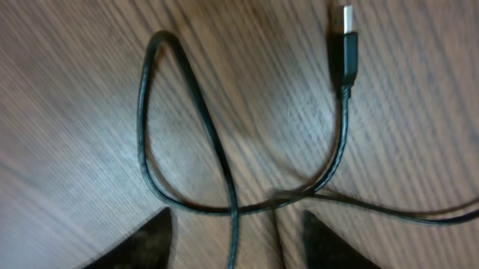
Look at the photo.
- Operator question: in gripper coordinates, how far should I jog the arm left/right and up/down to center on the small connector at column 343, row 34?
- Right by 5.2 cm, up by 6.4 cm.
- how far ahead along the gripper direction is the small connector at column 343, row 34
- About 6.1 cm.
